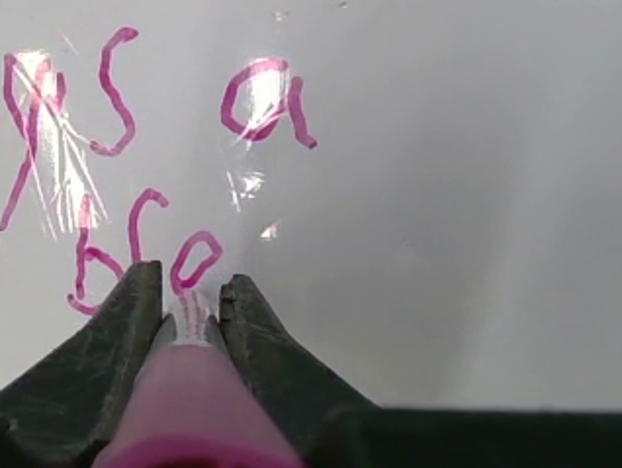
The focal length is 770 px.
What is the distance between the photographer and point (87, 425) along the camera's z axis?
75mm

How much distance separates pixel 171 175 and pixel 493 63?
0.258ft

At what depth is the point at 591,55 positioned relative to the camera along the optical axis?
16.1 cm

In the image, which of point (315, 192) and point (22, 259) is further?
point (22, 259)

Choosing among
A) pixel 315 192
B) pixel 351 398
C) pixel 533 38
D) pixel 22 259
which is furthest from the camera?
pixel 22 259

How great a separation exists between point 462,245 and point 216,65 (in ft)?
0.229

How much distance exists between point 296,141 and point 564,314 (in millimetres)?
71

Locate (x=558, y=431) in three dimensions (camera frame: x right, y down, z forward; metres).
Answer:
(0.011, 0.009, 0.036)

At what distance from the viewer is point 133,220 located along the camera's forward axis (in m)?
0.194

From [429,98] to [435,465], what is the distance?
0.142 meters

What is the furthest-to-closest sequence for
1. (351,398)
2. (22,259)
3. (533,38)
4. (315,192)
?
1. (22,259)
2. (315,192)
3. (533,38)
4. (351,398)

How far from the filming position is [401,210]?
18.0cm

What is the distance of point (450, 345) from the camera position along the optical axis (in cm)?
18.9

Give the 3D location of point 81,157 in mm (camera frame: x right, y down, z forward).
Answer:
(-59, -20, 190)

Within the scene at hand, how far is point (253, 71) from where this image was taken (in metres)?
0.174

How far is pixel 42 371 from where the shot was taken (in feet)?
0.300

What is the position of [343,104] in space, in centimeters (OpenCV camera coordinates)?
(0.7, -2.9, 17.3)

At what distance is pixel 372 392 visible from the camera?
19.7cm

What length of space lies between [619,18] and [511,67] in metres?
0.022

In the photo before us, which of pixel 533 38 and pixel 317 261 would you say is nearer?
pixel 533 38

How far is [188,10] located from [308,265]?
0.067 meters

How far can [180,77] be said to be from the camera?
178 millimetres

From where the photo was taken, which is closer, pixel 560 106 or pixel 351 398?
pixel 351 398
